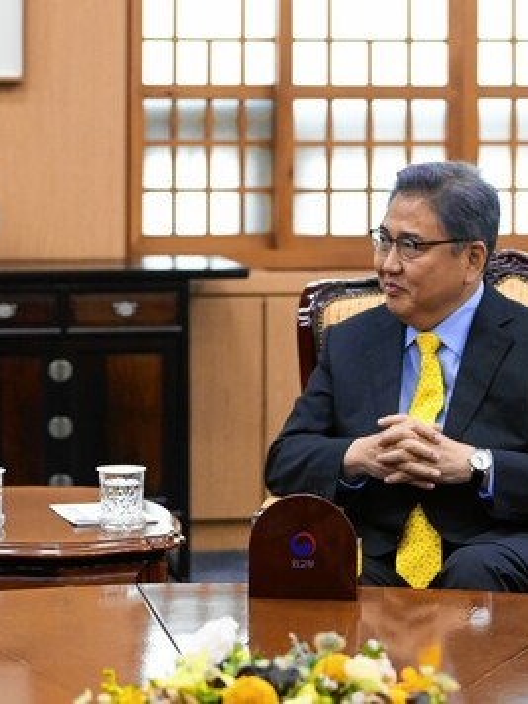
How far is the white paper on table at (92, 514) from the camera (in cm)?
418.0
